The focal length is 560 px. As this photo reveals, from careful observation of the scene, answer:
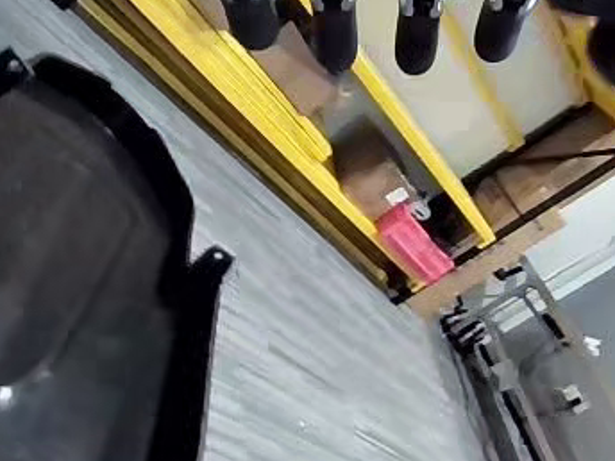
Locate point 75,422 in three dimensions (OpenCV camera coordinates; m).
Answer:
(-0.114, 0.095, 0.289)

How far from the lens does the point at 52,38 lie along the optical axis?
4.262ft

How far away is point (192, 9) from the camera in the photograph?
144.1cm

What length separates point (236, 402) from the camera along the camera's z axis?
1.111m

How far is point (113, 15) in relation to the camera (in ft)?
4.828

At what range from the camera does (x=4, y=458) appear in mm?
248

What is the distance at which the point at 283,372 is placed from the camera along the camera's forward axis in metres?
1.324

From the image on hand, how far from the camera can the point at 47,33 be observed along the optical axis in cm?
129.2

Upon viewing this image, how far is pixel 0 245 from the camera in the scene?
0.306 m

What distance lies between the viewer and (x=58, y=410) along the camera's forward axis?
287 millimetres
